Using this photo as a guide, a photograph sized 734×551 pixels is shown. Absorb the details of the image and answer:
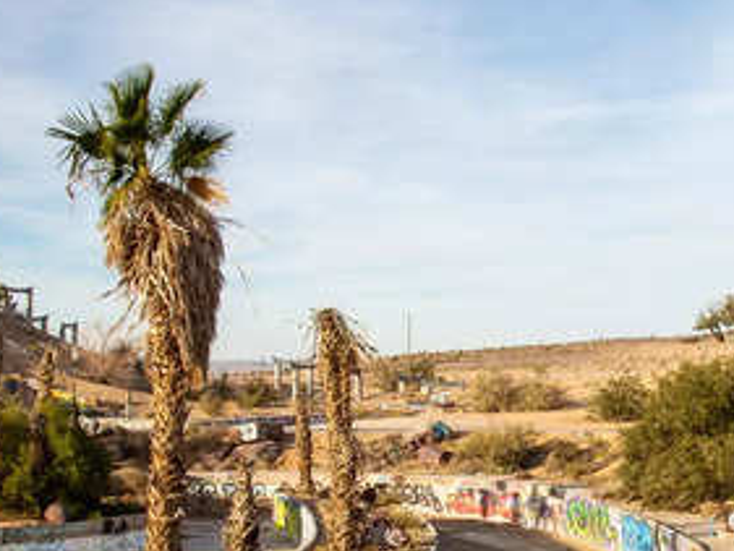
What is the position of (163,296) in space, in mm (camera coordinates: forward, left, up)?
(19437, 3481, -428)

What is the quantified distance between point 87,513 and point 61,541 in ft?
12.4

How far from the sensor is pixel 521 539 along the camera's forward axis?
121ft

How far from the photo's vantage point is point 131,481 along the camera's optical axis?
44.0 m

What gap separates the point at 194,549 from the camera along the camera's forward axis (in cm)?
3138

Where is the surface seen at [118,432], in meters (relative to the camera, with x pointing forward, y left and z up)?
(57.43, 12.70, -8.32)

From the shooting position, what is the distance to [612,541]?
32.9 metres

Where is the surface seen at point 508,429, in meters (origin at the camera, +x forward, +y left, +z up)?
(57.41, -7.74, -8.46)

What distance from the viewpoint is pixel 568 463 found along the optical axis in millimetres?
51259

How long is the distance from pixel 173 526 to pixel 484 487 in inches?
1036

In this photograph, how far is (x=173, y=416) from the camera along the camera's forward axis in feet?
63.6

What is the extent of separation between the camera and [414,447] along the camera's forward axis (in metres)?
58.0

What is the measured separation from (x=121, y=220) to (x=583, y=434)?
4277cm

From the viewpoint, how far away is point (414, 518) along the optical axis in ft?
102

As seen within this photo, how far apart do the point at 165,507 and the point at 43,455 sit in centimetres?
1838

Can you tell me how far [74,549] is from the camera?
102 feet

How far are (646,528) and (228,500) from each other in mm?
19886

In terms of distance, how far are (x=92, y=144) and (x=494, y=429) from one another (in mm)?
42492
